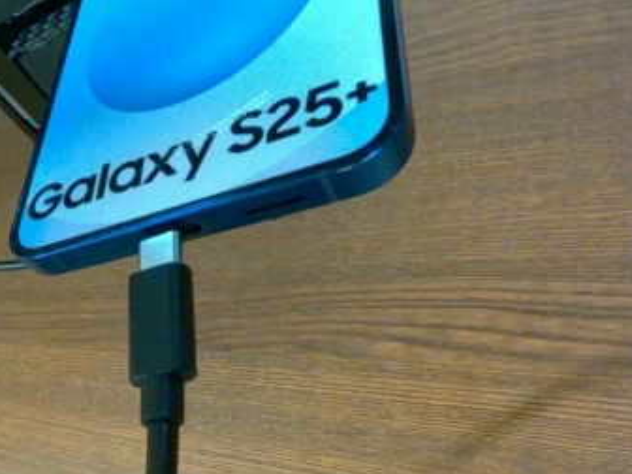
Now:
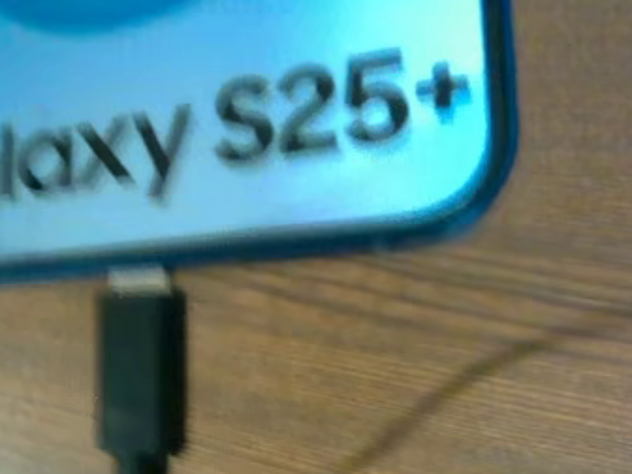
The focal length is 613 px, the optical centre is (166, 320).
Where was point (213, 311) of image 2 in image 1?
[355, 362]
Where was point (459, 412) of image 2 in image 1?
[603, 436]
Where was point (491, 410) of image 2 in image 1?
out of view
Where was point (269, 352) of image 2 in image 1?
[409, 394]
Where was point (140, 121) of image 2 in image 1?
moved
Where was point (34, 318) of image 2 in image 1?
[201, 383]
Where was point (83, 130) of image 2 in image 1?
moved
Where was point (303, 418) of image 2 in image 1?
[447, 451]
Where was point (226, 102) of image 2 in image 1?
moved
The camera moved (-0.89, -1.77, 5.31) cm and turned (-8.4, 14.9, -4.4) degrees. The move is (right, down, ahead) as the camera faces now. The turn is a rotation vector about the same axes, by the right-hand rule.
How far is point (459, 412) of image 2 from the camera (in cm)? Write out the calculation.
Match in image 1: (603, 436)
Lens distortion: small
With the camera's turn undone = (603, 436) rotated by (8.4, -14.9, 4.4) degrees = (386, 358)
Parallax in x = 386 - 459 = -73 px
Pixels from centre = 386 - 166 = 220 px
Depth = (focal length * move right - pixels from centre * move ahead) / parallax = (613 * (-0.89) - 220 * 5.31) / (-73) = (-545.57 - 1168.2) / (-73) = -1713.77 / (-73) = 23.5 cm
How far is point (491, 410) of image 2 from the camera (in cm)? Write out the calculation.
Match in image 1: out of view, so can't triangulate
Depth ~ 23.7 cm
